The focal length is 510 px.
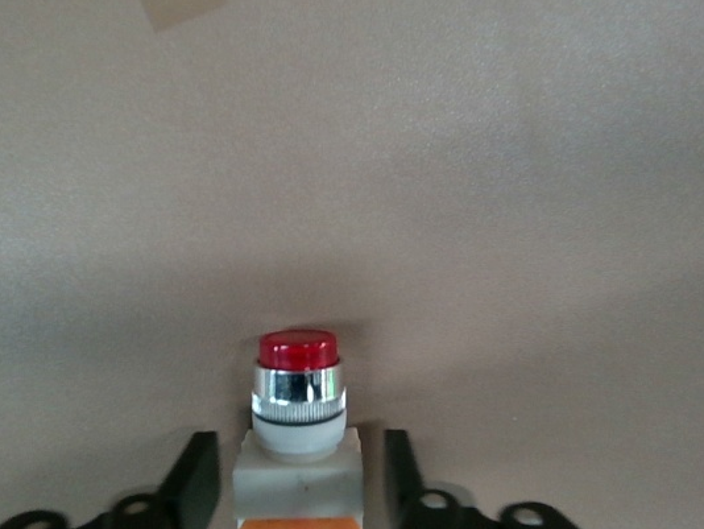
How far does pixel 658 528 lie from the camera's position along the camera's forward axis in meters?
0.18

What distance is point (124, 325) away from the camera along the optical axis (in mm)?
157

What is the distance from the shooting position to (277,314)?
0.16 m

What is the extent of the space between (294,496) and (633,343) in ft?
0.39

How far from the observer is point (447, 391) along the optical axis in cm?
16.7

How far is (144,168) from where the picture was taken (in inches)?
5.95

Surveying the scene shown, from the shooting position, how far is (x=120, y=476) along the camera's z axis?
163mm

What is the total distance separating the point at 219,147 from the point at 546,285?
0.11 meters

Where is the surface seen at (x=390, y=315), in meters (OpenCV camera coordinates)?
(0.012, 0.016, 0.162)

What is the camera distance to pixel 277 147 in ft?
0.50

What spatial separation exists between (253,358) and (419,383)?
2.12 inches

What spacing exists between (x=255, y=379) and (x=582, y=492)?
0.12 meters

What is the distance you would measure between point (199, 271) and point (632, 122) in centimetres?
14.1

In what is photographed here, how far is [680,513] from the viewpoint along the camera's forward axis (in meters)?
0.18

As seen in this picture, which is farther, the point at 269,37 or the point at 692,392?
the point at 692,392

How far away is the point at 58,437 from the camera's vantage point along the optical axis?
0.526 ft

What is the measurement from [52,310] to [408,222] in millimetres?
114

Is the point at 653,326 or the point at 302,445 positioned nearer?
the point at 302,445

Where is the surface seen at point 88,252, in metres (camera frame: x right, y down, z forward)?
(-0.081, -0.004, 0.153)

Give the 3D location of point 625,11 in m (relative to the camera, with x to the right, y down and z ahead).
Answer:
(0.082, -0.076, 0.154)
